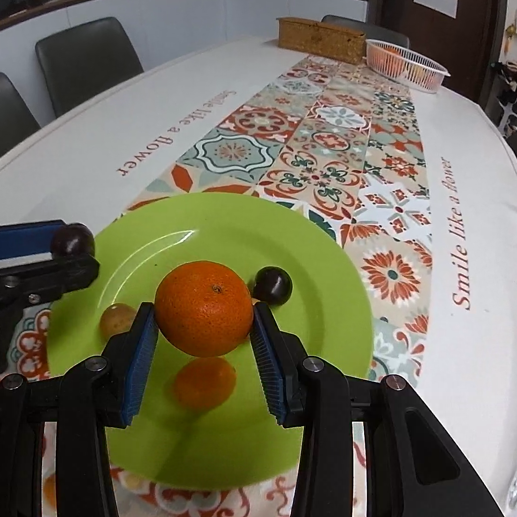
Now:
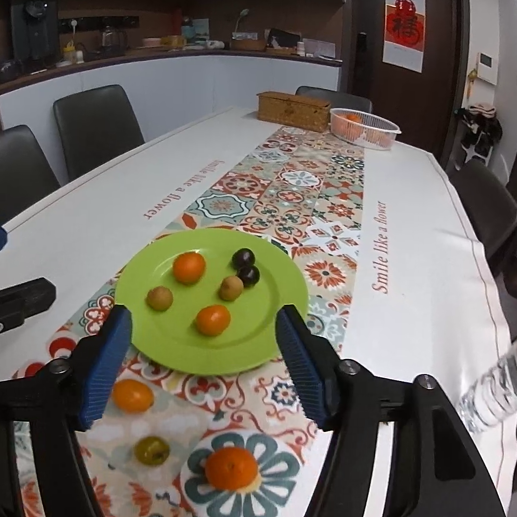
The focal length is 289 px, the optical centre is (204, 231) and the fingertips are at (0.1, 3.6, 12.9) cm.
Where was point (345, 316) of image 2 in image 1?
[419, 355]
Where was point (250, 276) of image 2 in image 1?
[276, 292]
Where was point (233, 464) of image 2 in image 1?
out of view
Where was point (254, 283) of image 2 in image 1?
[282, 303]
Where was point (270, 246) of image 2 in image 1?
[309, 226]
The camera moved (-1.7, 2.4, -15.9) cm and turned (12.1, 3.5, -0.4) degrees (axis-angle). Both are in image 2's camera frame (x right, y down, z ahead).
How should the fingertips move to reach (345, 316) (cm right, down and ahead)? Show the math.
In image 1: (419, 355)
Lens distortion: too large to triangulate
Depth ~ 30.1 cm
Right of the camera ~ 16.7 cm
Down from the camera ~ 10.0 cm
Offset = (right, down, depth) - fingertips = (16.7, 10.0, 30.1) - (0.1, 3.6, 12.9) = (16.6, 6.4, 17.2) cm
Would the fingertips close on that exact spot? no
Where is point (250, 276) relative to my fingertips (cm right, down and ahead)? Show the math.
In image 1: (276, 292)
Lens distortion: small
Without the rotation = (276, 292) rotated by (-12.1, -3.5, 0.4) degrees = (261, 359)
Shift in y = 359 - 276 = 83 px
Pixels from centre = 359 - 231 = 128 px
Depth = (focal length * move down - pixels from centre * move ahead) / shift = (289 * 2.4 - 128 * (-15.9)) / 83 = (693.6 - (-2035.2)) / 83 = 2728.8 / 83 = 32.9 cm
Right of the camera ~ 5.4 cm
Down from the camera ~ 5.2 cm
Offset = (right, down, depth) - fingertips = (5.4, 5.2, 32.9) - (0.1, 3.6, 12.9) = (5.3, 1.6, 20.0) cm
Would the fingertips close on that exact spot? no
